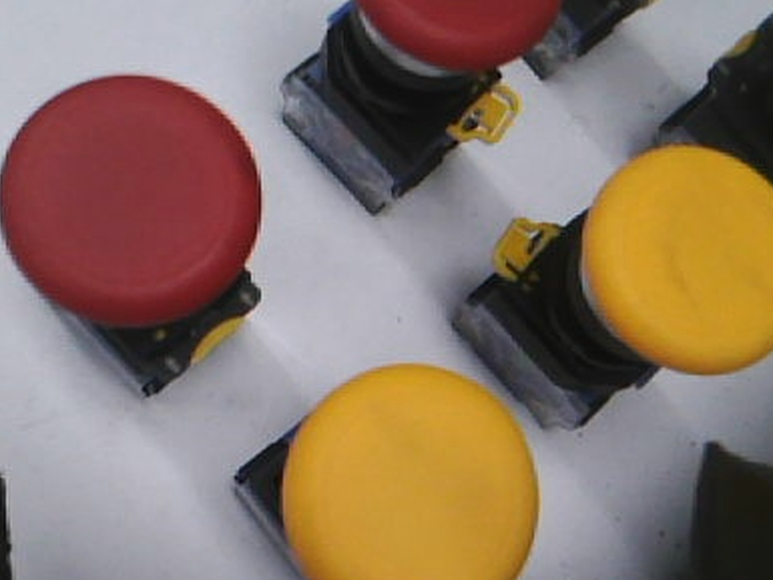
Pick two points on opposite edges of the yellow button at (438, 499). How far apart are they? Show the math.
Physical span ≈ 3.7 cm
Edge pixels: (284, 499), (537, 499)
Span in pixels = 537 − 284 = 253 px
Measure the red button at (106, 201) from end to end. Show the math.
Physical span ≈ 3.7 cm
Edge pixels: (1, 201), (260, 201)
Span in pixels = 260 − 1 = 259 px
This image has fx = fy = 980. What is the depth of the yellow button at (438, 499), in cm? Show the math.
Depth = focal length × physical span ÷ span in pixels = 980 × 3.7 ÷ 253 = 14.3 cm
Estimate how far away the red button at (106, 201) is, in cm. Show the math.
Depth = focal length × physical span ÷ span in pixels = 980 × 3.7 ÷ 259 = 14.0 cm
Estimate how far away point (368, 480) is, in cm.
14.1
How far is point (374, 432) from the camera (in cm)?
14.3
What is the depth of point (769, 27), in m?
0.214
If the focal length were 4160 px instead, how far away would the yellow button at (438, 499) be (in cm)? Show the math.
Depth = focal length × physical span ÷ span in pixels = 4160 × 3.7 ÷ 253 = 60.8 cm
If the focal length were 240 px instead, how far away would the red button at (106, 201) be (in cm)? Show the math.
Depth = focal length × physical span ÷ span in pixels = 240 × 3.7 ÷ 259 = 3.4 cm
